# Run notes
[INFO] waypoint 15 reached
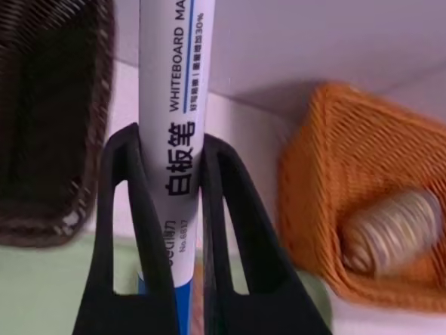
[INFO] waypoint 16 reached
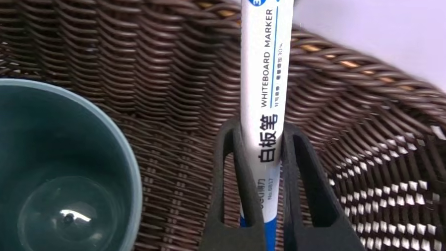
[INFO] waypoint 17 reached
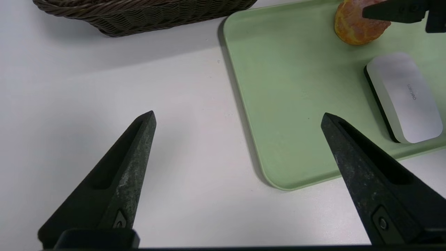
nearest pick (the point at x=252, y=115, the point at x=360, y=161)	the point at x=360, y=161
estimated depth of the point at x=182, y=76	12.7 in
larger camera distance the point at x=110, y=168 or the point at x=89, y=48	the point at x=89, y=48
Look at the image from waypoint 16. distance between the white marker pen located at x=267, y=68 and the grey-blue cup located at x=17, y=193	5.7 in
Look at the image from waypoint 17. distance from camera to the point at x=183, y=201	11.2 in
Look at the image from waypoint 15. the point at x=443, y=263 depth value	24.3 in
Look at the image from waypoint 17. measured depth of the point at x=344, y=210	11.5 in
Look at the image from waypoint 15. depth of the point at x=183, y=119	4.5 in
